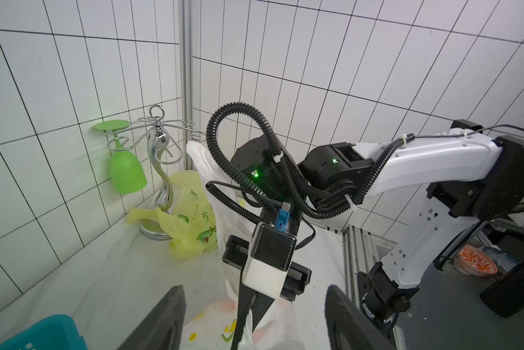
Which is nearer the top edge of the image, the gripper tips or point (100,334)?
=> the gripper tips
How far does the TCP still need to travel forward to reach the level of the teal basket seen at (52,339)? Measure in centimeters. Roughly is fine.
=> ~12 cm
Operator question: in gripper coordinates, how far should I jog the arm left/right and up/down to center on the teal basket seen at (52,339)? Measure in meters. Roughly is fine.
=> left by 0.32 m, down by 0.27 m
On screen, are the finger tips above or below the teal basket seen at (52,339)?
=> above
